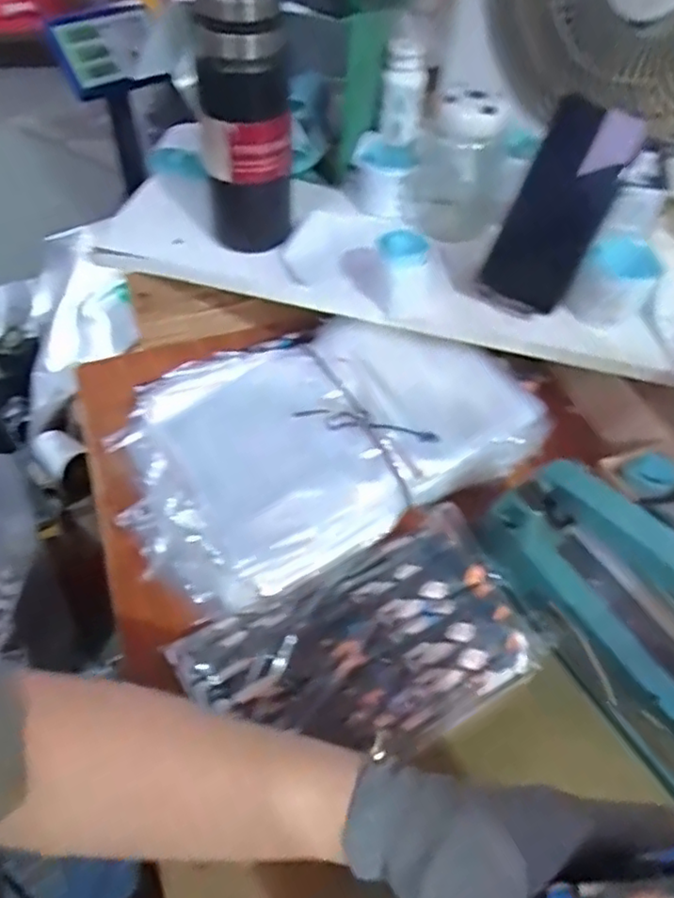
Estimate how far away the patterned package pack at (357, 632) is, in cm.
47.3
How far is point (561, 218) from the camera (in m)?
0.514
